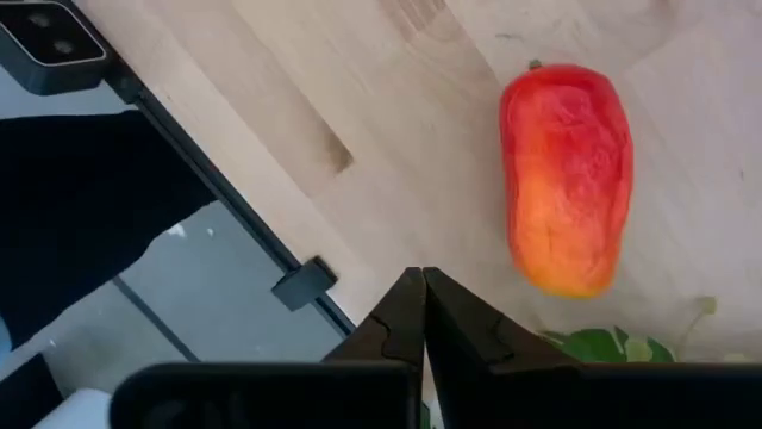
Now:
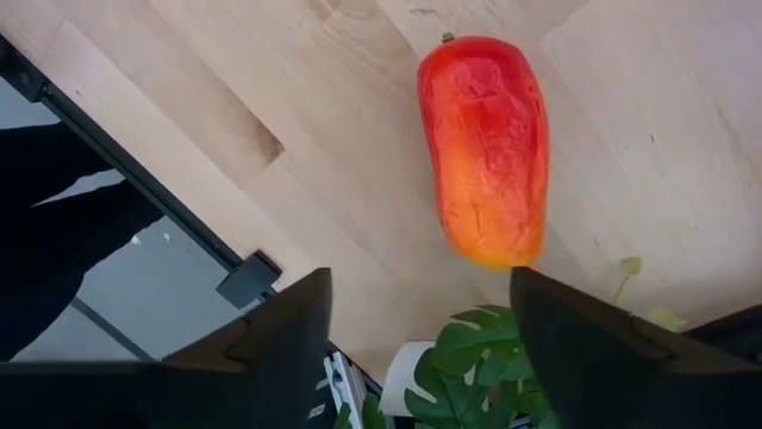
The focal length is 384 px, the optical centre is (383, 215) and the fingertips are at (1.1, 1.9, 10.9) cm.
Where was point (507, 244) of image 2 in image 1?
[579, 273]
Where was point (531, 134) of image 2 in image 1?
[616, 165]
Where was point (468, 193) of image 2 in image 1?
[544, 219]
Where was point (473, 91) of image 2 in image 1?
[560, 119]
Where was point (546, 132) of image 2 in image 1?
[631, 164]
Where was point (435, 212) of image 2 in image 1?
[502, 235]
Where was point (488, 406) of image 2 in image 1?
out of view
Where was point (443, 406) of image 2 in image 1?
out of view
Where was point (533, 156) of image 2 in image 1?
[616, 188]
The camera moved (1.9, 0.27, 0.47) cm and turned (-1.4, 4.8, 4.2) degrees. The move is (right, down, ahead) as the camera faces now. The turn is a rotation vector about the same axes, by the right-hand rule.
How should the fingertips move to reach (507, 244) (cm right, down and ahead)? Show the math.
In image 1: (579, 273)
Lens distortion: small
Corrected for the turn = (579, 273) rotated by (1.4, -4.8, -4.2) degrees = (543, 249)
Disparity in x = 543 − 507 = 36 px
Pixels from centre = 543 − 383 = 160 px
Depth = (focal length × move right − pixels from centre × move ahead) / disparity = (384 × 1.9 − 160 × 0.47) / 36 = (729.6 − 75.2) / 36 = 654.4 / 36 = 18.2 cm
Right of the camera = (x − centre x) × depth / focal length = (507 − 383) × 18.2 / 384 = 5.9 cm
Down from the camera = (y − centre y) × depth / focal length = (244 − 215) × 18.2 / 384 = 1.4 cm
Offset = (right, down, depth) − fingertips = (5.9, 1.4, 18.2) − (1.1, 1.9, 10.9) = (4.8, -0.5, 7.3) cm
Is that point where the fingertips would close? no
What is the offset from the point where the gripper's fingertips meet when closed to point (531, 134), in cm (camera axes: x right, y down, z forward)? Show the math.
In image 1: (616, 165)
Lens distortion: small
Corrected for the turn = (616, 165) rotated by (1.4, -4.8, -4.2) degrees = (570, 143)
Disparity in x = 570 − 531 = 39 px
Pixels from centre = 570 − 383 = 187 px
Depth = (focal length × move right − pixels from centre × move ahead) / disparity = (384 × 1.9 − 187 × 0.47) / 39 = (729.6 − 87.89) / 39 = 641.71 / 39 = 16.5 cm
Right of the camera = (x − centre x) × depth / focal length = (531 − 383) × 16.5 / 384 = 6.4 cm
Down from the camera = (y − centre y) × depth / focal length = (134 − 215) × 16.5 / 384 = -3.5 cm
Offset = (right, down, depth) − fingertips = (6.4, -3.5, 16.5) − (1.1, 1.9, 10.9) = (5.3, -5.4, 5.6) cm
Is that point where the fingertips would close? no
